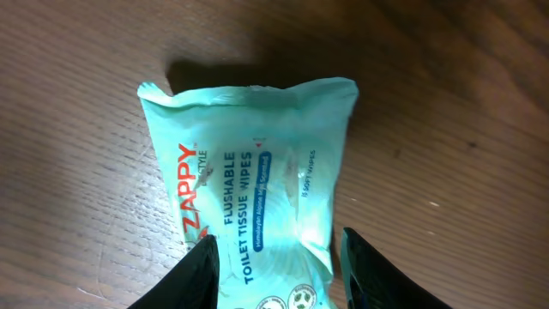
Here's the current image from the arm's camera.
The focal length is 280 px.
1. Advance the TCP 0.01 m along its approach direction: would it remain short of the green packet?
Yes.
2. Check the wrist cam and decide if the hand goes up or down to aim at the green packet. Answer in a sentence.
Go up.
